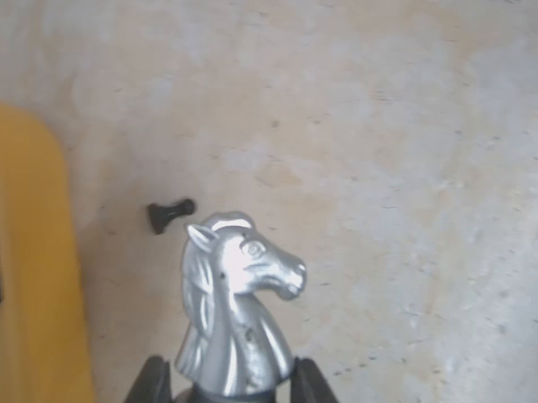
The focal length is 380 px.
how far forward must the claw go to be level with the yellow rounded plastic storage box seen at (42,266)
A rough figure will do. 68 millimeters
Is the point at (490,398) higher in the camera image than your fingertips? no
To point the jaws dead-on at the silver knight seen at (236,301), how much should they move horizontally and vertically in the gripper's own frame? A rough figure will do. 4 millimeters to the right and 25 millimeters up
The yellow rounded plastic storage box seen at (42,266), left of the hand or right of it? left
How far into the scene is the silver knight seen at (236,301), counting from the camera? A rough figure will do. 80 millimeters
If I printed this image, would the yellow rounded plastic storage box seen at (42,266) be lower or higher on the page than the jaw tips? higher
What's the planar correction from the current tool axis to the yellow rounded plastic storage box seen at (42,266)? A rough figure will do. 79 millimeters to the left and 33 millimeters down
